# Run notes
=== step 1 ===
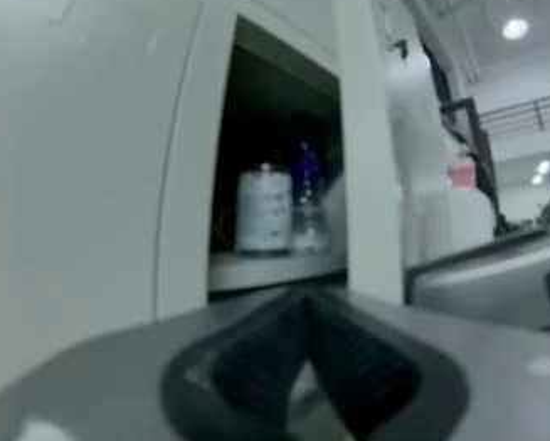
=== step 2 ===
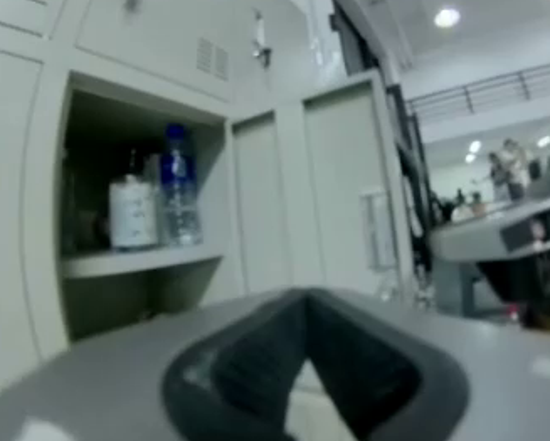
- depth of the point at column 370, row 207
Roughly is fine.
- around 301 millimetres
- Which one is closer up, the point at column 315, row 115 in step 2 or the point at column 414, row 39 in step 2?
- the point at column 315, row 115 in step 2
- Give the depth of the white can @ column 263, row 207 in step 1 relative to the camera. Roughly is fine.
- around 301 millimetres
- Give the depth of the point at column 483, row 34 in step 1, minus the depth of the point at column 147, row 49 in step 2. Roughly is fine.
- 3124 millimetres
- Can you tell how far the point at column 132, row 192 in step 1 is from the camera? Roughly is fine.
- around 124 millimetres
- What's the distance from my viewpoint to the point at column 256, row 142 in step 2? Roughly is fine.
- around 390 millimetres
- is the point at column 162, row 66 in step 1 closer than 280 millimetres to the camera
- yes
